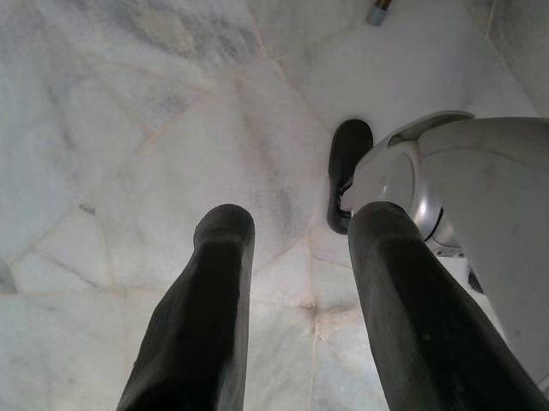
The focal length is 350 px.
depth to the spot at pixel (241, 376) - 7 centimeters
the pale marble floor seen at (129, 128) z-depth - 60 centimeters
the spot at pixel (481, 169) depth from viewpoint - 17 centimeters
the spot at pixel (280, 66) compared to the spot at pixel (53, 313), nearer - The spot at pixel (280, 66)
estimated depth of the spot at pixel (64, 241) - 64 centimeters
